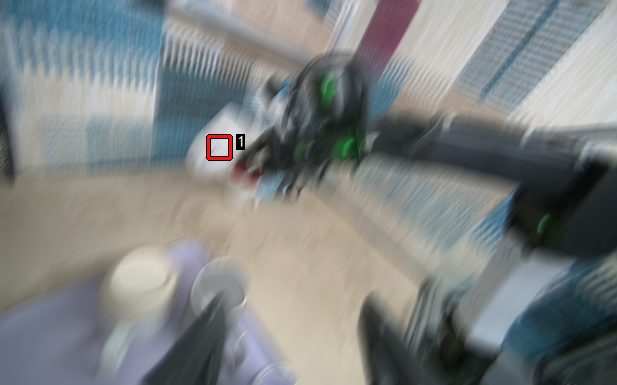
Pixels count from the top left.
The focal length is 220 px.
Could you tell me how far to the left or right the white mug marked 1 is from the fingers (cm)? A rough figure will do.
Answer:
left 14
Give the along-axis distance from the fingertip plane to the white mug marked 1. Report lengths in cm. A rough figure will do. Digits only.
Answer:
32
